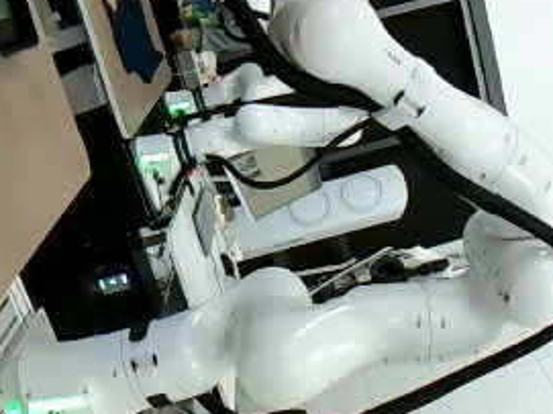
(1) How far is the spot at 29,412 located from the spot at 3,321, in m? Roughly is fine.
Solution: A string stretched from the spot at 29,412 to the spot at 3,321 would measure 0.13 m.
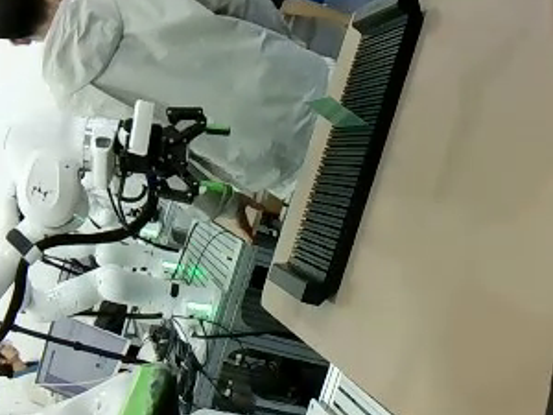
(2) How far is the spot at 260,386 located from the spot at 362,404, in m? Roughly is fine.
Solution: A string stretched from the spot at 260,386 to the spot at 362,404 would measure 1.58 m.
